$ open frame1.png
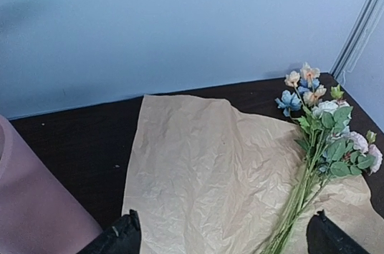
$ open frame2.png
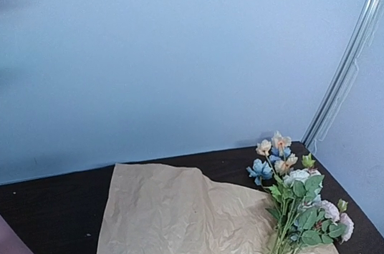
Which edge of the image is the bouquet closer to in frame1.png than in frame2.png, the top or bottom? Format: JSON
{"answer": "top"}
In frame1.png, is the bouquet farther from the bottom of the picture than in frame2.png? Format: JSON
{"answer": "yes"}
